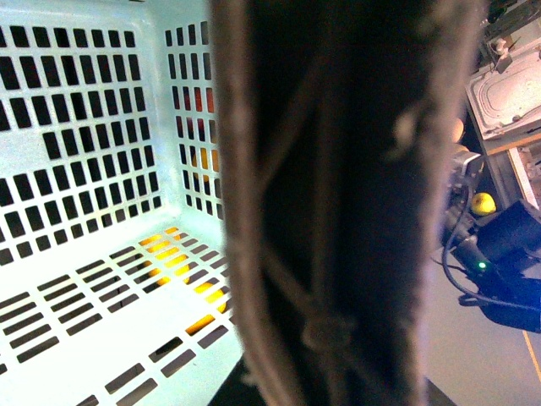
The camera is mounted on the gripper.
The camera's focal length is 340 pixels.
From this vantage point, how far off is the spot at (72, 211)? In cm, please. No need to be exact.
29 cm
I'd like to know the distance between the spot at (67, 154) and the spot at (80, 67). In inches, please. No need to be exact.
3 in
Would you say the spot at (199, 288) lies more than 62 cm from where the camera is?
no
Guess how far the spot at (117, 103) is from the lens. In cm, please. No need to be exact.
28 cm
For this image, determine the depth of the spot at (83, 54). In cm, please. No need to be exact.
25 cm
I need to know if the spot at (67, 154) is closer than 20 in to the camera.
yes
